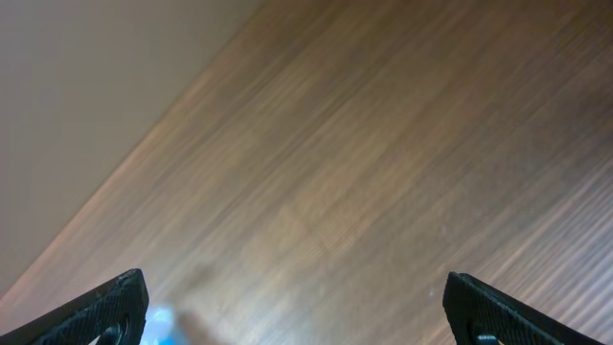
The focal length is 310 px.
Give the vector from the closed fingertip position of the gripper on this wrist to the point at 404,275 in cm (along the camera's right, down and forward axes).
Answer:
(11.0, 7.8, 24.2)

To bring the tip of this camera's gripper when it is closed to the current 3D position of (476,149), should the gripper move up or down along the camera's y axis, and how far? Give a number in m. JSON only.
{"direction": "up", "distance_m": 0.060}

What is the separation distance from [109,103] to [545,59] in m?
0.56

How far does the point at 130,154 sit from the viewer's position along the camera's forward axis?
52.3cm

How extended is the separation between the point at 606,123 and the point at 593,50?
0.09m

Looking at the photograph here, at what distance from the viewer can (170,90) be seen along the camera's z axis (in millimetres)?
491

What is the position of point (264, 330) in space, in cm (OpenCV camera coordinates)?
(-4.7, 19.2, 37.4)

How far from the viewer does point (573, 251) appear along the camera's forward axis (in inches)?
11.50

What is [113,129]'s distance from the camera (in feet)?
1.54

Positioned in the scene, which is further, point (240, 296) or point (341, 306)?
point (240, 296)

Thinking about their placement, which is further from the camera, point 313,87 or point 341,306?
point 313,87

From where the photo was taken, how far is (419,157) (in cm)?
36.8

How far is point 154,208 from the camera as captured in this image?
0.49 metres

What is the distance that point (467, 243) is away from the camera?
32.4 centimetres

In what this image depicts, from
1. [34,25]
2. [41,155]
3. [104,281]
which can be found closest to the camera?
[34,25]

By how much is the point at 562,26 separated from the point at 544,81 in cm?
7.3

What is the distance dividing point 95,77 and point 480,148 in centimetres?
48.2

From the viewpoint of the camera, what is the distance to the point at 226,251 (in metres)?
0.42

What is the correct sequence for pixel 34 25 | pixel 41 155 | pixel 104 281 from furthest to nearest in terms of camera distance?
pixel 104 281 → pixel 41 155 → pixel 34 25

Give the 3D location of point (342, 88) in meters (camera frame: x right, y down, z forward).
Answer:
(0.054, -0.115, 0.432)

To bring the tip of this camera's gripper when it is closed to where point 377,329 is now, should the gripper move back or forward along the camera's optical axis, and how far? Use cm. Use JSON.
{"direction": "forward", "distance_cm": 23.6}

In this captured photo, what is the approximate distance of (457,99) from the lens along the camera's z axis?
1.220 ft

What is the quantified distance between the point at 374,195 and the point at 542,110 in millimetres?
202

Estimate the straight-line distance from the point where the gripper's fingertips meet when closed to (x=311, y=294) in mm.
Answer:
293

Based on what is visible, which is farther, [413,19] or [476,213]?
[413,19]

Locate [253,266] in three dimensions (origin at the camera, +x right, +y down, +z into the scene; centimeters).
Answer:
(-6.5, 12.4, 40.3)

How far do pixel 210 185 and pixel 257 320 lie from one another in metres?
0.20
